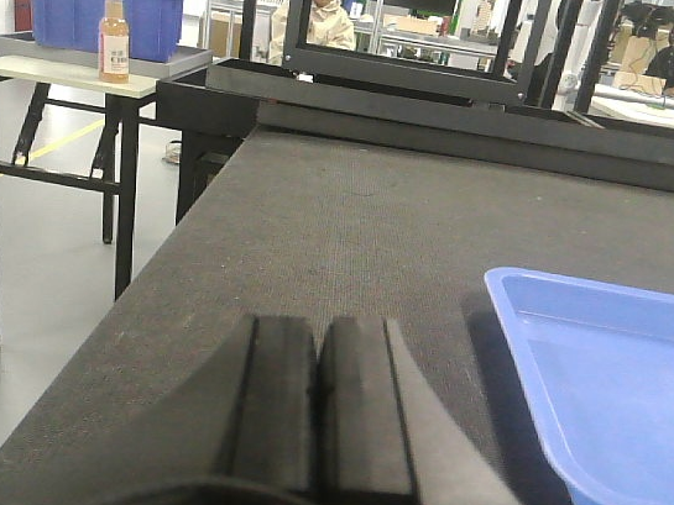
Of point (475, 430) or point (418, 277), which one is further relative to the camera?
point (418, 277)

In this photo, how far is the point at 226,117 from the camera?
4.146 ft

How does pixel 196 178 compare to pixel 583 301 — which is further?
pixel 196 178

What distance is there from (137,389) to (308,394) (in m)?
0.26

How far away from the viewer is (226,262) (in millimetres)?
492

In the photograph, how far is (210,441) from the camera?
7.4 centimetres

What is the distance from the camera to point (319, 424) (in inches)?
3.40

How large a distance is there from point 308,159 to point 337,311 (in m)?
0.41

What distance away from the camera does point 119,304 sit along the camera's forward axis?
40.4 centimetres

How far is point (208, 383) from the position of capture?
0.09 m

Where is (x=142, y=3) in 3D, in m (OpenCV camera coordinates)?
(-0.418, -0.539, 1.286)

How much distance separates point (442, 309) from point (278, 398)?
0.40 m

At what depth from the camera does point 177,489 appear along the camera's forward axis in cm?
6.3

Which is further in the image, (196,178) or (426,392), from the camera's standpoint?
(196,178)

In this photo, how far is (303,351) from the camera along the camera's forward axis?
0.10 meters

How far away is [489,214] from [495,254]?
0.13 metres

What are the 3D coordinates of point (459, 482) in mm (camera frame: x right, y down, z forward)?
(14, 27, 74)

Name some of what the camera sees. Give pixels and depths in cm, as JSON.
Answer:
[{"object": "glossy periwinkle-blue plastic tray", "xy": [617, 392], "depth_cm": 41.5}]
